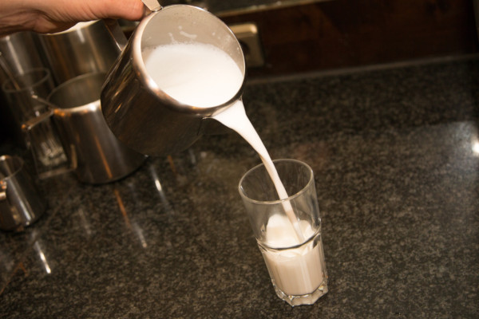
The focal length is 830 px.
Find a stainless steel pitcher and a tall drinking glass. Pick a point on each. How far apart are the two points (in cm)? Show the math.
Stainless steel pitcher: at (146, 98), depth ≈ 76.6 cm
Tall drinking glass: at (282, 234), depth ≈ 81.5 cm
Offset across the image ≈ 18.3 cm
Depth offset = 81.5 - 76.6 = 4.9 cm
Straight-line distance = √(offset across the image² + depth offset²) = √(18.3² + 4.9²) = 18.9 cm
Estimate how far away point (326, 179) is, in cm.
100.9
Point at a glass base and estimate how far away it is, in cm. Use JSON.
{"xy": [303, 297], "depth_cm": 84.2}
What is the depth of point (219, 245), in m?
0.951
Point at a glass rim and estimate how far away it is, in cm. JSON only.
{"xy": [277, 200], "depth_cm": 80.6}
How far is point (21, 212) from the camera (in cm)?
104.7
